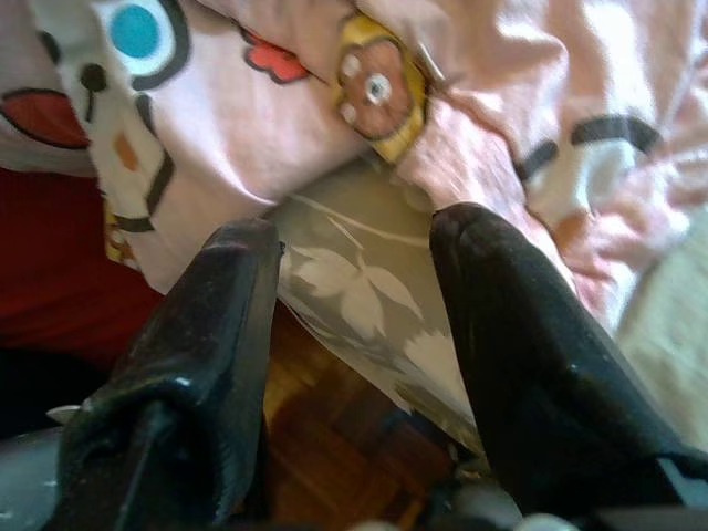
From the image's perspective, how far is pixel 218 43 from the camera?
25.8 cm

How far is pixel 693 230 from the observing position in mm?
220

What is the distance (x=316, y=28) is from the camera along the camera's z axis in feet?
0.79

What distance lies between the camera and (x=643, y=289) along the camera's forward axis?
0.721 ft

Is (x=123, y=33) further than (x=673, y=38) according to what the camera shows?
Yes

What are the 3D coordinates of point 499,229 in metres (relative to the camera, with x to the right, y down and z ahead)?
(0.027, -0.006, 0.080)

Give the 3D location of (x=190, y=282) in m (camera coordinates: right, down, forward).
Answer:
(-0.024, 0.003, 0.067)

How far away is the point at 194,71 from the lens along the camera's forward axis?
0.25 m

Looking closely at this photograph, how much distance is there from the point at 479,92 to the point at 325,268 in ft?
0.44

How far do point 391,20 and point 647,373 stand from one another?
216 mm

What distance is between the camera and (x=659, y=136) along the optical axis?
20.6cm

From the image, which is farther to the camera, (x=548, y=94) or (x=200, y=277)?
(x=548, y=94)

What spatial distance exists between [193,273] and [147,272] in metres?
0.28

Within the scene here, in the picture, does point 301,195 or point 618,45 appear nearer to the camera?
point 618,45

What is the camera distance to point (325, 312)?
0.30m

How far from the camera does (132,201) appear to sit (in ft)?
0.95

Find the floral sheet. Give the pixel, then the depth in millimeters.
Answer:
(354, 299), 279 millimeters
